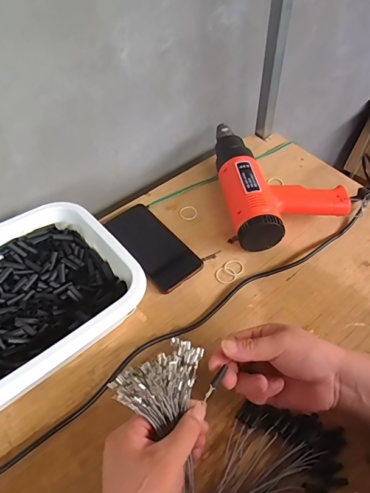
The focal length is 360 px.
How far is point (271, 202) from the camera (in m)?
0.589
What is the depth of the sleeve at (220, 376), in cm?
37.5
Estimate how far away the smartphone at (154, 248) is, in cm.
56.1
